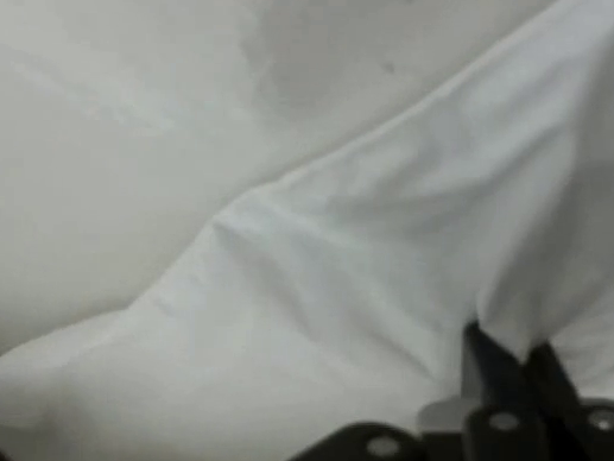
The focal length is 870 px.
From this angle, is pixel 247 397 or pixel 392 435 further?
pixel 247 397

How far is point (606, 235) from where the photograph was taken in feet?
0.494

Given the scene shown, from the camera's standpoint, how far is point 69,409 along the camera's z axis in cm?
19.2

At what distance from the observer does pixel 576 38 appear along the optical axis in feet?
0.438

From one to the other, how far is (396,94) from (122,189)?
2.04 inches

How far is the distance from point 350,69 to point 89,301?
7.2 cm

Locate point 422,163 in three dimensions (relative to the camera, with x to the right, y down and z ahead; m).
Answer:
(0.020, -0.011, 0.147)

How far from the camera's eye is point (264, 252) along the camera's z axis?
16.1 centimetres

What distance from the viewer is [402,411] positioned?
178 millimetres

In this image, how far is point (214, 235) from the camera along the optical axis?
161mm

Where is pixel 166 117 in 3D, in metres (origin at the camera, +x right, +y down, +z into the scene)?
(-0.023, -0.019, 0.149)

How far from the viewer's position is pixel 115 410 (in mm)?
191

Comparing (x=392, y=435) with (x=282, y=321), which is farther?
(x=282, y=321)

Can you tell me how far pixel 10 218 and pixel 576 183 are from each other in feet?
0.335

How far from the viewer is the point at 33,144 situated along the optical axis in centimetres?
15.4

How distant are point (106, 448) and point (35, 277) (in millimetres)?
50

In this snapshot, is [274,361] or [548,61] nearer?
[548,61]

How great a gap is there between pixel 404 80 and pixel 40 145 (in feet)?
0.209

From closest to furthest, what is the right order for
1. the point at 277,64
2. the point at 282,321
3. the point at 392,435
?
the point at 392,435
the point at 277,64
the point at 282,321

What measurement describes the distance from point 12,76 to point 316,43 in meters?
0.051

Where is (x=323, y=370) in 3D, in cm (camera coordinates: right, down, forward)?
(0.3, 2.8, 17.5)

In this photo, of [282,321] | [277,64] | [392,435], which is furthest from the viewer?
[282,321]

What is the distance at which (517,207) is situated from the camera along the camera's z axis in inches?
5.85
